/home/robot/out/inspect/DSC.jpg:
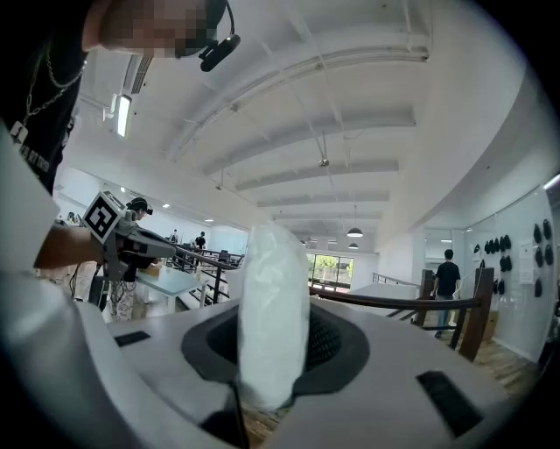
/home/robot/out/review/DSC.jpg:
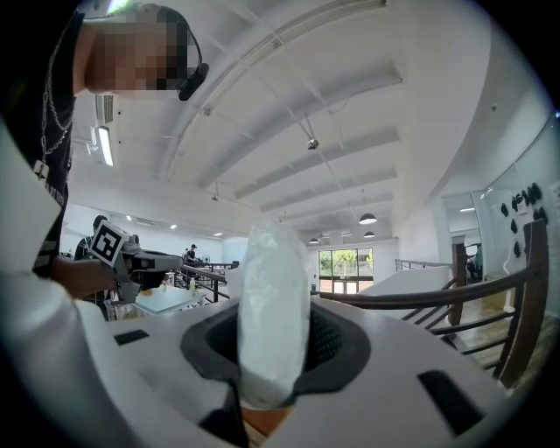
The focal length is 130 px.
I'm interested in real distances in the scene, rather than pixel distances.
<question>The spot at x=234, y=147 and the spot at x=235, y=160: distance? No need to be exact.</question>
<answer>I get 0.3 m.</answer>
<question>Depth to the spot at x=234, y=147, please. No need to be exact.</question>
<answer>The spot at x=234, y=147 sits about 2.6 m away.</answer>
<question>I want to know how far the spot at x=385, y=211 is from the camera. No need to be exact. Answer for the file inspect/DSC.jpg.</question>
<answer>The camera is 4.1 m from the spot at x=385, y=211.</answer>
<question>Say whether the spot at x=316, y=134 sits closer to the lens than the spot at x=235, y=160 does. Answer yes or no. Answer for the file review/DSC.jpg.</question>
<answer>Yes.</answer>
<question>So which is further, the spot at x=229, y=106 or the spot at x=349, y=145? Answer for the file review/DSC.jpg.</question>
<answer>Looks like the spot at x=349, y=145.</answer>
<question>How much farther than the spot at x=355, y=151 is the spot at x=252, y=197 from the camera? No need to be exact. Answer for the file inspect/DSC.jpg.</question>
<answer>3.2 m behind.</answer>
